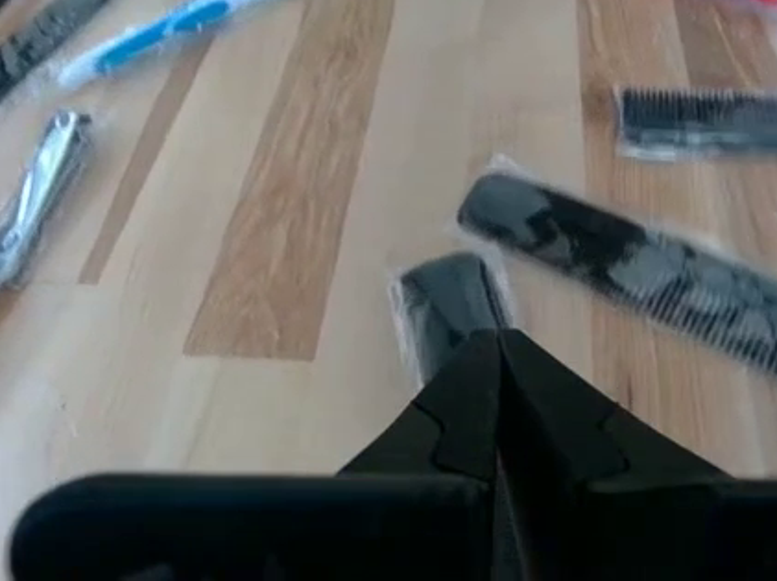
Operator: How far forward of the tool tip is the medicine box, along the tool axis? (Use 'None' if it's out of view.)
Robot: None
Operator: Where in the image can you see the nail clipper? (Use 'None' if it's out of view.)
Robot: (x=43, y=194)
